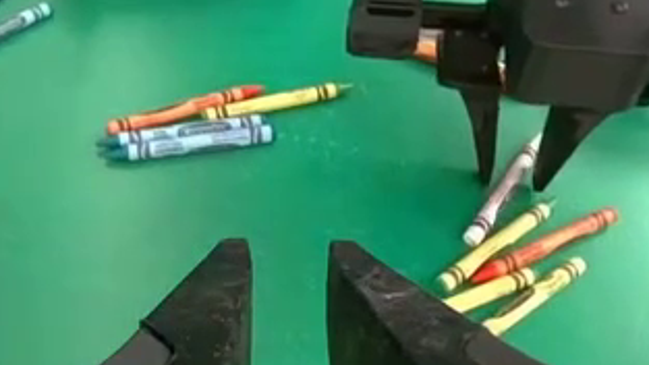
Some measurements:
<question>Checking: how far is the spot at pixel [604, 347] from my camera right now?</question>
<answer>Estimated at 32.5 centimetres.</answer>
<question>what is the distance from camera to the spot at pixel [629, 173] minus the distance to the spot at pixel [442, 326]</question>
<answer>by 31.5 centimetres</answer>
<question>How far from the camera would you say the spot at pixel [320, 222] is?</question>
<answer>The spot at pixel [320, 222] sits about 34.1 centimetres away.</answer>
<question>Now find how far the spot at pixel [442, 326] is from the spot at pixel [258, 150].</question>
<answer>Around 29.0 centimetres, point to point.</answer>
